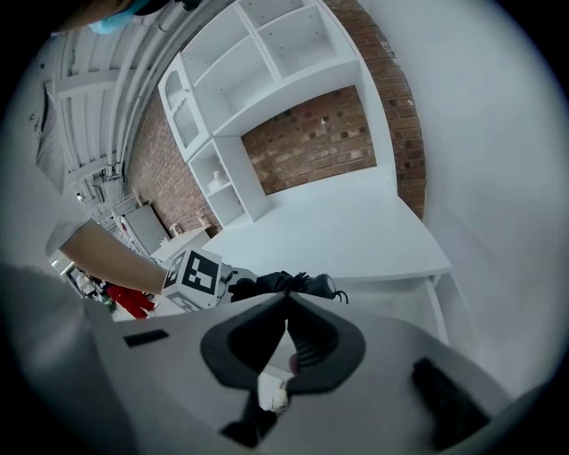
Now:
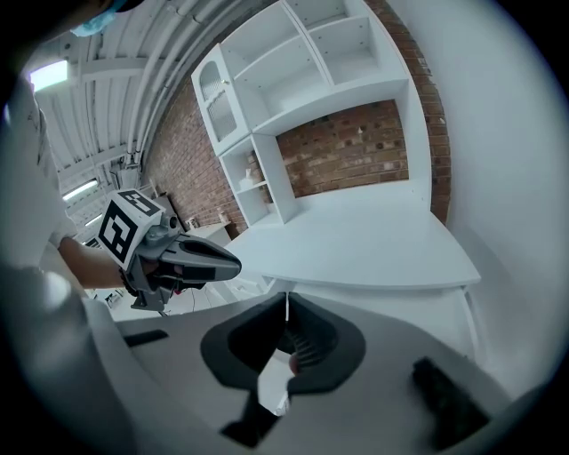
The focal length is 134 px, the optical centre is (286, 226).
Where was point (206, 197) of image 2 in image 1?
[186, 202]
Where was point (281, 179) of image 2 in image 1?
[248, 179]
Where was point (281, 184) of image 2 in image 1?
[248, 183]
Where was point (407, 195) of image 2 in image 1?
[375, 182]
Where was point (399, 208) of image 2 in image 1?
[365, 196]
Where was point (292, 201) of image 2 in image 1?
[263, 198]
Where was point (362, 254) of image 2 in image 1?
[314, 246]
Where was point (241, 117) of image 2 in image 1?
[201, 123]
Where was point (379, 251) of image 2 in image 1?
[332, 241]
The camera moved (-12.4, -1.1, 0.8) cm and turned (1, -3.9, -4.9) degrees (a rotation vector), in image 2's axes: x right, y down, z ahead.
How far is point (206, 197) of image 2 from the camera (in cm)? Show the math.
Match in image 1: (186, 202)
Lens distortion: too large to triangulate
Depth ~ 151.8 cm
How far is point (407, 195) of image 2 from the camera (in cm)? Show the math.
Match in image 1: (375, 182)
Lens distortion: too large to triangulate
Depth ~ 56.2 cm
